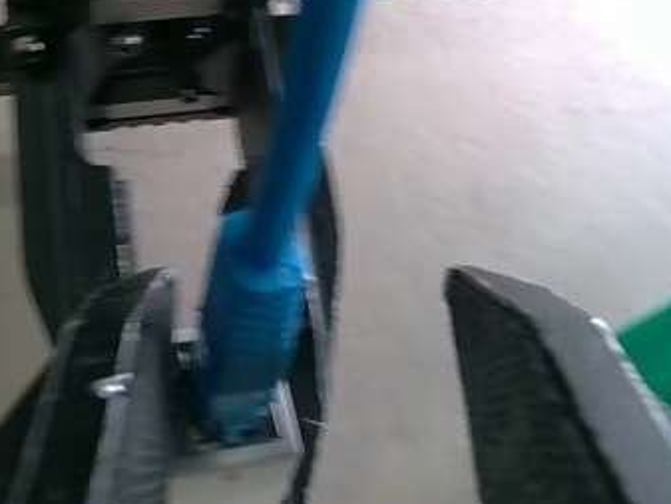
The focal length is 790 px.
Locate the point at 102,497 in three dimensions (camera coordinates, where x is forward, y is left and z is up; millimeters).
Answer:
(61, 18, -19)

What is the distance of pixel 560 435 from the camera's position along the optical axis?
7.1 cm

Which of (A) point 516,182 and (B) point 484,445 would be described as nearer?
(B) point 484,445

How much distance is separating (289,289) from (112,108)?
0.213ft

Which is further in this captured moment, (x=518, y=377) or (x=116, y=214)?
(x=116, y=214)

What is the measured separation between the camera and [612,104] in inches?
7.89

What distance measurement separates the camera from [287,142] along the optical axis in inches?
2.91

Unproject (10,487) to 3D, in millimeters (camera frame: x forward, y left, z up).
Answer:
(62, 26, -19)

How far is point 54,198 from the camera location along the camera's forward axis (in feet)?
0.36

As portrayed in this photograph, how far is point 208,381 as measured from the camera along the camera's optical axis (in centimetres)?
9.5

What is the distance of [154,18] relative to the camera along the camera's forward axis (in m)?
0.12

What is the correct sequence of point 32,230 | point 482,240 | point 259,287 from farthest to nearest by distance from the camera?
point 482,240 > point 32,230 > point 259,287

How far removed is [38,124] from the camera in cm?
11.0

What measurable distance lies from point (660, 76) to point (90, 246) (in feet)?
0.53

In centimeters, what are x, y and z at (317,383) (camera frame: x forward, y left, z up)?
(11.1, 0.3, -1.8)

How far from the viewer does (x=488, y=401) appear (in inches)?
3.48

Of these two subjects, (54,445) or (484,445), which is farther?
(484,445)

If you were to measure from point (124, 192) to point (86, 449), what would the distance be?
0.06 m

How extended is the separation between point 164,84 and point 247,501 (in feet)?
0.23

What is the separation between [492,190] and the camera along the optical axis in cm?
17.7

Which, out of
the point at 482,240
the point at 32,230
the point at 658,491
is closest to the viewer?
the point at 658,491

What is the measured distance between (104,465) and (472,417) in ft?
0.15

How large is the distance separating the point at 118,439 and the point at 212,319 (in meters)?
0.03
